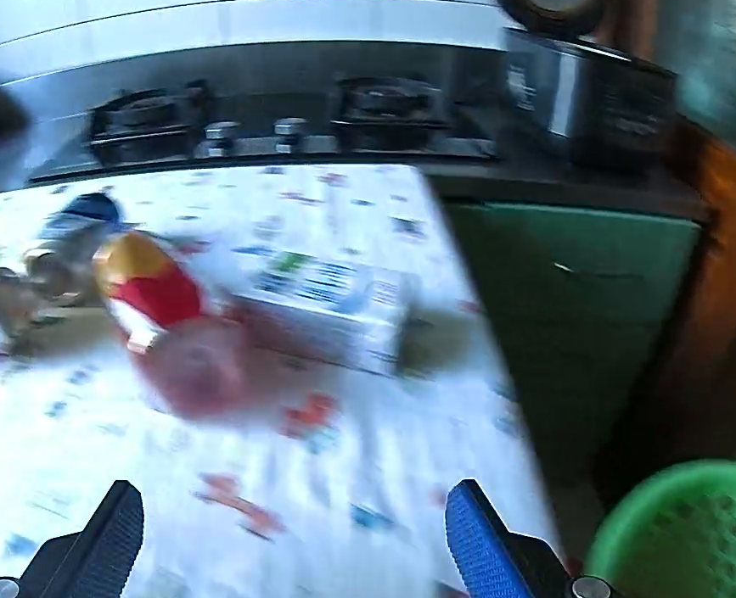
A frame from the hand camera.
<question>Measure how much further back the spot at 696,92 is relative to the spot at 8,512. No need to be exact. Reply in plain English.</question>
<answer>Taking the spot at 8,512 as the reference, the spot at 696,92 is farther away by 59 cm.</answer>
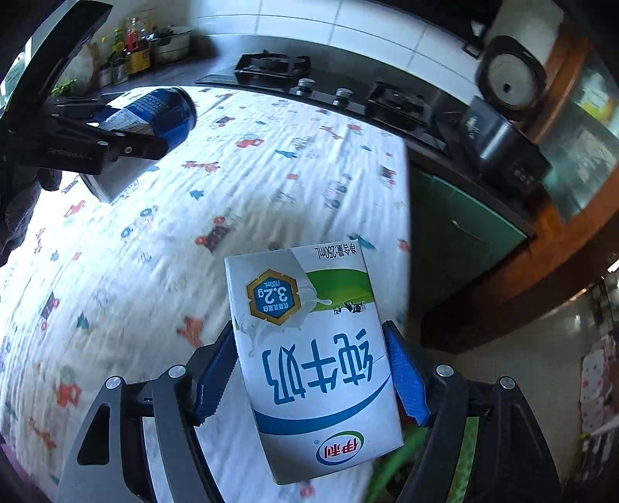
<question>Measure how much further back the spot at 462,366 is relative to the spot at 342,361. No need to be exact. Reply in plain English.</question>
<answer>Taking the spot at 342,361 as the reference, the spot at 462,366 is farther away by 93 cm.</answer>
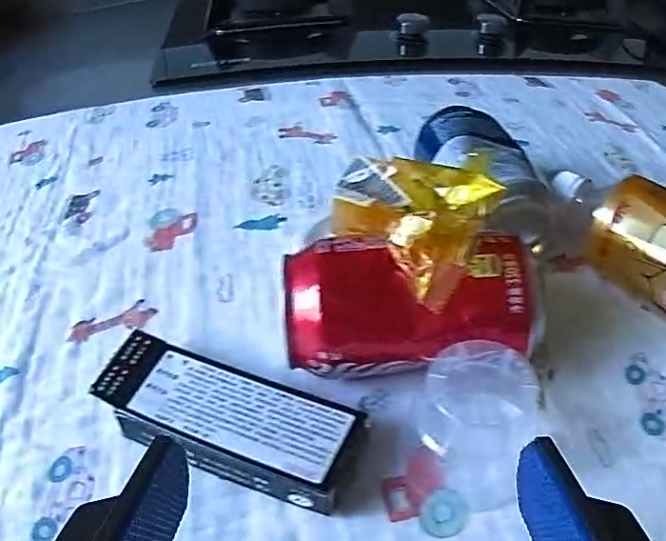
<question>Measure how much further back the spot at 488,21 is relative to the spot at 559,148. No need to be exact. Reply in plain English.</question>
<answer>Taking the spot at 559,148 as the reference, the spot at 488,21 is farther away by 23 cm.</answer>
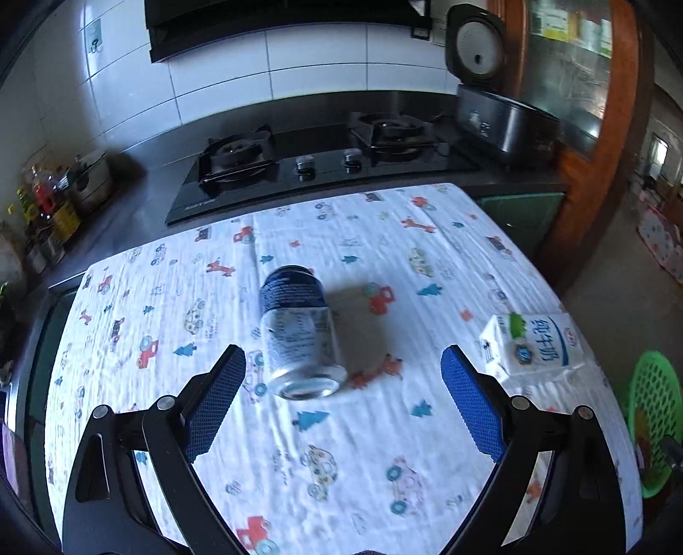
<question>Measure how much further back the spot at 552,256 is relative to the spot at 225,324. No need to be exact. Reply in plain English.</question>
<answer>Taking the spot at 225,324 as the reference, the spot at 552,256 is farther away by 47 cm.</answer>
